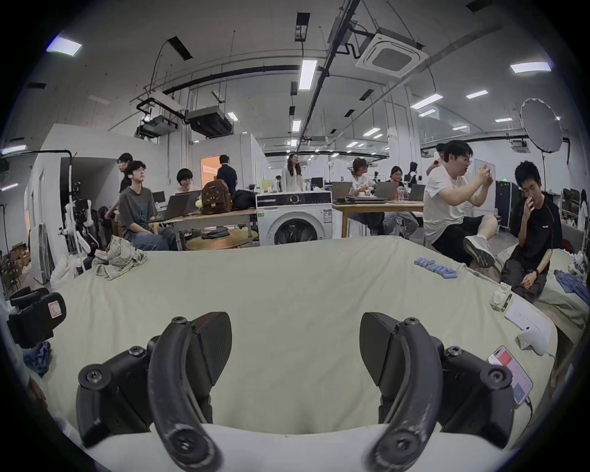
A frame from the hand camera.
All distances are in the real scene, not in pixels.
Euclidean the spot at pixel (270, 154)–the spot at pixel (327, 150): 2.658 m
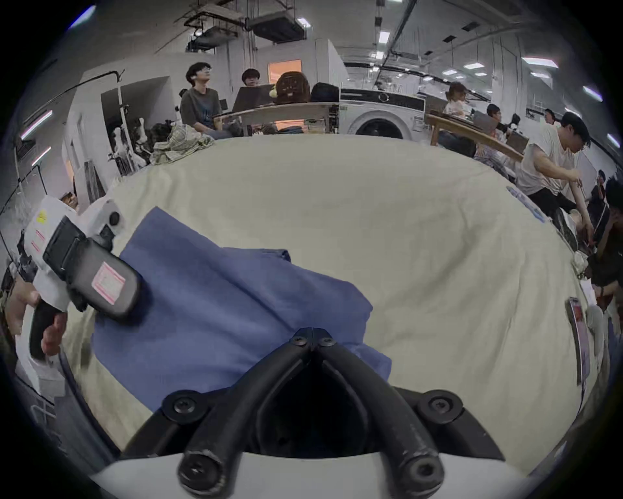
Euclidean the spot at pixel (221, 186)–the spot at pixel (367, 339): 0.351 m
